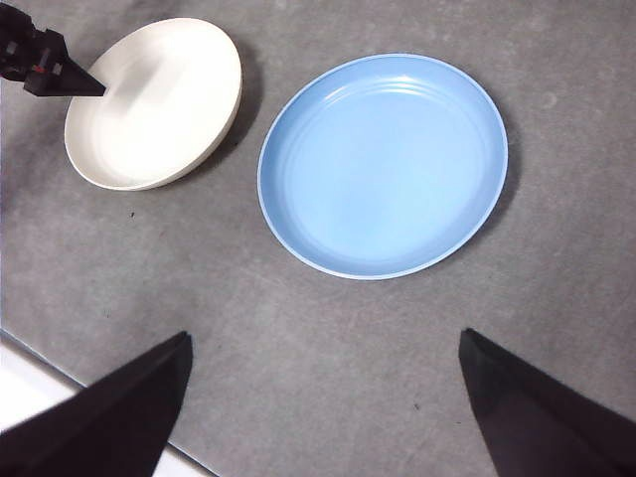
How far the fingers are from the blue plate at (x=383, y=163) (centimetres)? A rough figure will do. Answer: 28 cm
I'm teleoperating. How do I nudge the gripper in its own frame to get to the white plate at (x=149, y=98) (centimetres)? A rough figure will do. Answer: Left 19 cm, then up 4 cm, then forward 39 cm
